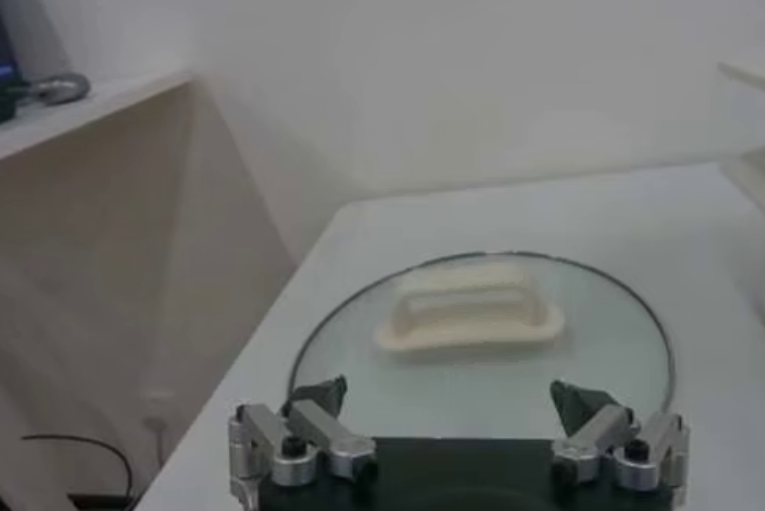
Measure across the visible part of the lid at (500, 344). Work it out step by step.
Actual size ≈ 28.6 cm
Edge pixels: (305, 344), (669, 344)
Size in pixels = 669 - 305 = 364 px
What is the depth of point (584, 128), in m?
0.628
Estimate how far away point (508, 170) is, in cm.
66.5
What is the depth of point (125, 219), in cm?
79.9
